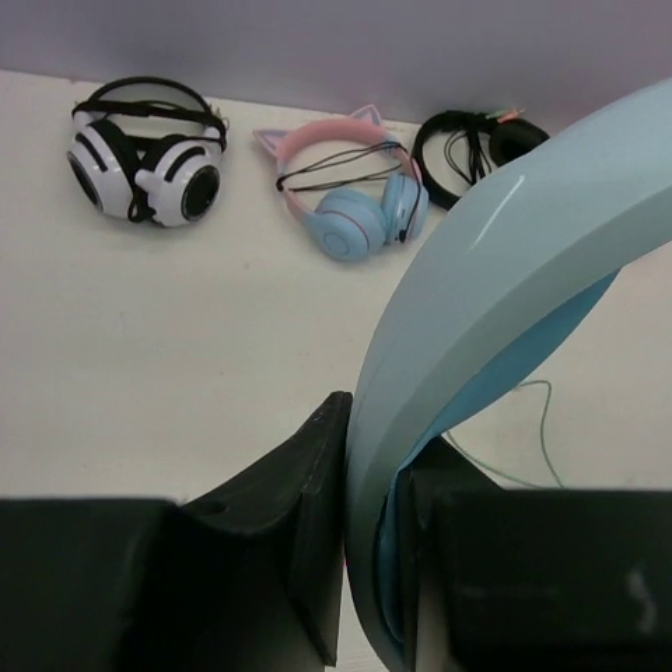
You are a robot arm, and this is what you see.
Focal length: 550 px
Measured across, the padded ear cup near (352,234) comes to 0.083 m.
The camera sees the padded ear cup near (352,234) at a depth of 0.608 m.
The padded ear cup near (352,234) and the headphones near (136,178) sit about 0.223 m from each other.
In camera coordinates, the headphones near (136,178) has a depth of 0.530 m.
